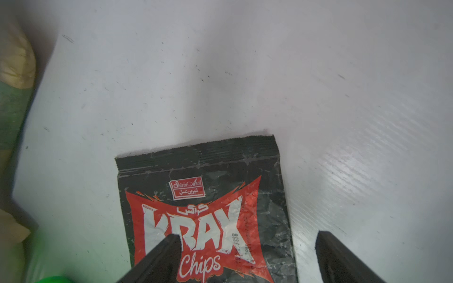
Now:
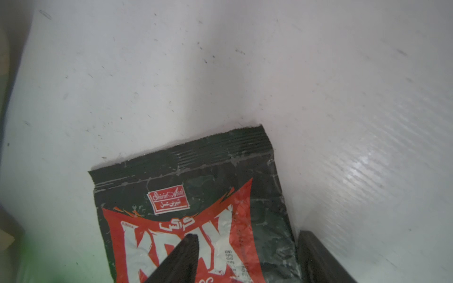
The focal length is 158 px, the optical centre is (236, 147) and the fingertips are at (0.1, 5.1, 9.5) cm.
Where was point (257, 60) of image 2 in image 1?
[241, 80]
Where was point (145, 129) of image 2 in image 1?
[153, 133]
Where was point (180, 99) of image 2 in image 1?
[182, 108]
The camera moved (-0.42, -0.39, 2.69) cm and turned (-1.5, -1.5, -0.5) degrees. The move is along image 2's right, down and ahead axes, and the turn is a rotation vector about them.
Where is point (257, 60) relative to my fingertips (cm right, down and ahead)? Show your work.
Same point in image 1: (241, 80)
Lens distortion: small
Without the rotation = (241, 80) rotated by (1.5, 1.5, 0.5) degrees = (246, 75)
Shift in y = 75 − 60 = 15 px
Pixels from centre = 75 − 147 = -72 px
Depth = (focal length × move down − pixels from centre × move ahead) ÷ shift = (158 × (-0.39) − (-72) × 2.69) ÷ 15 = (-61.62 − (-193.68)) ÷ 15 = 132.06 ÷ 15 = 8.8 cm
Right of the camera ≈ 1.2 cm
Down from the camera ≈ -4.5 cm
From the fingertips = (right, down, depth) − fingertips = (1.2, -4.5, 8.8) − (0.1, 5.1, 9.5) = (1.1, -9.6, -0.7) cm
Would closing now pinch that exact spot? no
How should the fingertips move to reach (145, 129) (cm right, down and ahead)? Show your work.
Same point in image 1: (153, 133)
Lens distortion: small
Without the rotation = (153, 133) rotated by (1.5, 1.5, 0.5) degrees = (158, 128)
Shift in x = 158 − 145 = 13 px
Pixels from centre = 158 − 236 = -78 px
Depth = (focal length × move right − pixels from centre × move ahead) ÷ shift = (158 × (-0.42) − (-78) × 2.69) ÷ 13 = (-66.36 − (-209.82)) ÷ 13 = 143.46 ÷ 13 = 11.0 cm
Right of the camera ≈ -6.3 cm
Down from the camera ≈ -1.1 cm
From the fingertips = (right, down, depth) − fingertips = (-6.3, -1.1, 11.0) − (0.1, 5.1, 9.5) = (-6.4, -6.2, 1.5) cm
Would closing now pinch that exact spot? no
